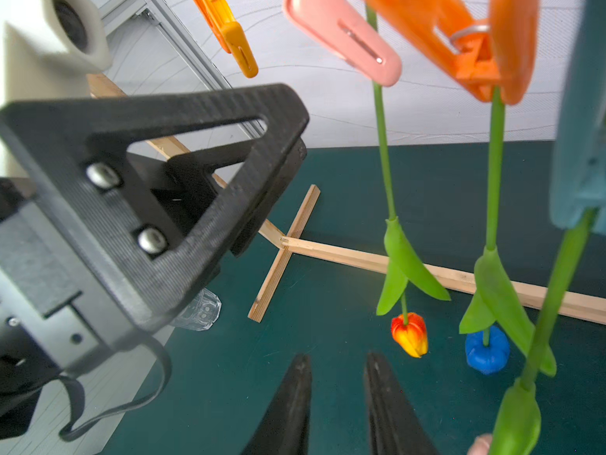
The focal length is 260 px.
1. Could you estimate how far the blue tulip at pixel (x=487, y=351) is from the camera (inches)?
around 10.6 inches
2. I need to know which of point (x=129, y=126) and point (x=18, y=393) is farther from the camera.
point (x=18, y=393)
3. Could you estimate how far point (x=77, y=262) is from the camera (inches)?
around 3.0 inches
